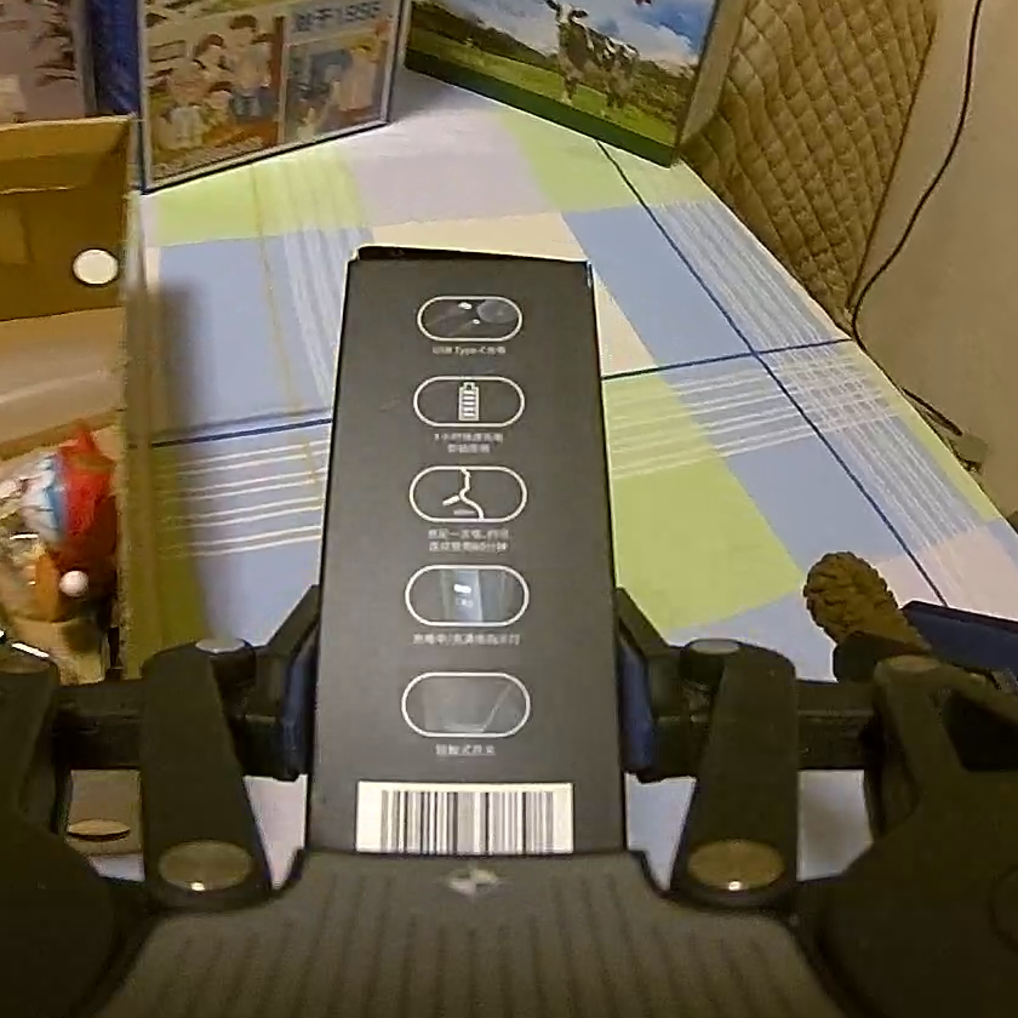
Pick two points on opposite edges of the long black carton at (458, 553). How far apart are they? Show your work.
Real size ≈ 4.0 cm
Edge pixels: (324, 546), (611, 562)
Apparent size = √((611 − 324)² + (562 − 546)²) = 287 px
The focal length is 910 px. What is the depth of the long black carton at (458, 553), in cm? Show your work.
Depth = focal length × real size ÷ apparent size = 910 × 4.0 ÷ 287 = 12.7 cm
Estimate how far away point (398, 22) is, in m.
0.67
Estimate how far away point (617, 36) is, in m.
0.70
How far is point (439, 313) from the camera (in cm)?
14.6
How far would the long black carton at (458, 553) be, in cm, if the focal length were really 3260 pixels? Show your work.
Depth = focal length × real size ÷ apparent size = 3260 × 4.0 ÷ 287 = 45.4 cm
